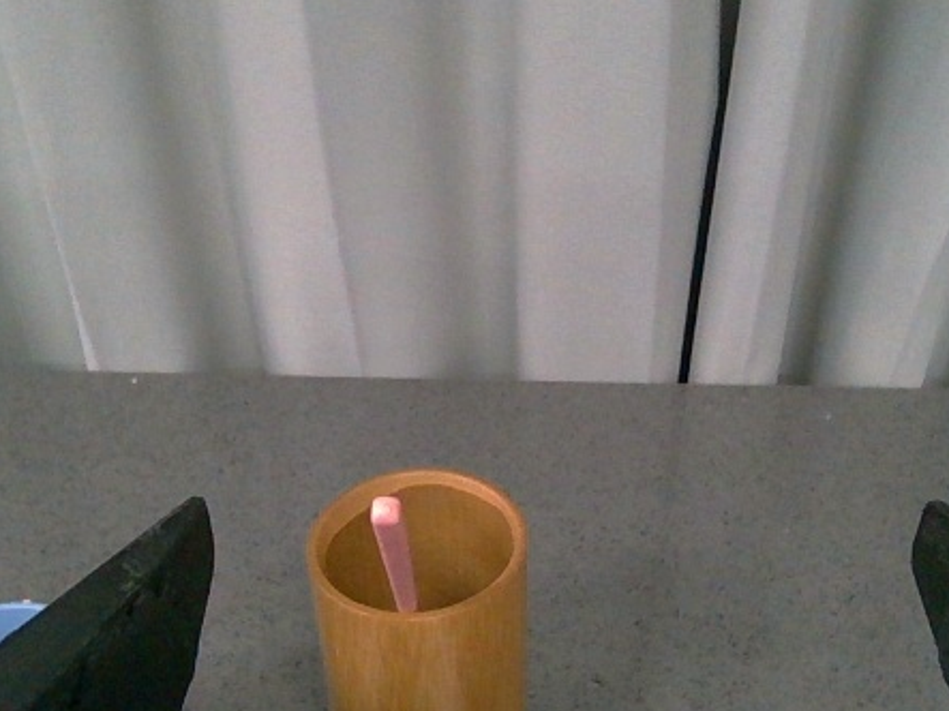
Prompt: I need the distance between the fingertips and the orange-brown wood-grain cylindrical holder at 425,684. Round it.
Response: roughly 22 cm

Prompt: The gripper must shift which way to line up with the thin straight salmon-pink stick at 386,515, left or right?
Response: left

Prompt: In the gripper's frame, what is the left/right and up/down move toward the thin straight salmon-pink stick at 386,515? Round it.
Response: 3 cm left; 8 cm down

